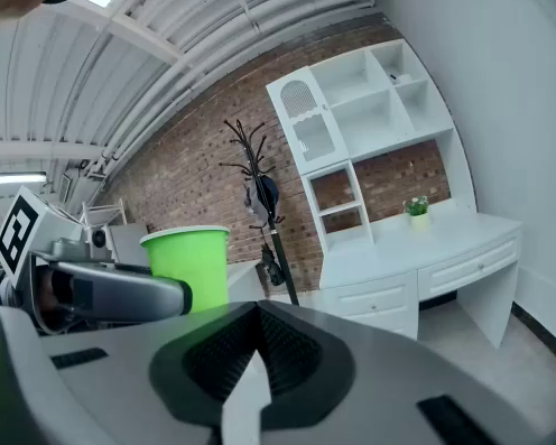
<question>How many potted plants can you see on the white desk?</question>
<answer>One</answer>
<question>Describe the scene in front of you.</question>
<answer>You are in an indoor space with a brick wall, a plain pale wall and a white ceiling crossed by pipes. A white desk with shelving stands on the right, with a small potted plant on top, and a black coat stand is near the middle. A bright green bin-like container is on the left, beside some grey equipment and a white item with a black square marker.</answer>
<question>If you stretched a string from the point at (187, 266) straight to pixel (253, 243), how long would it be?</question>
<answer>1.42 meters</answer>
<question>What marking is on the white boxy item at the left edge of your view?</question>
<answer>It has a black and white square pattern, like a fiducial marker.</answer>
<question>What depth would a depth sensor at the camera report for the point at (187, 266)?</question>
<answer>0.09 meters</answer>
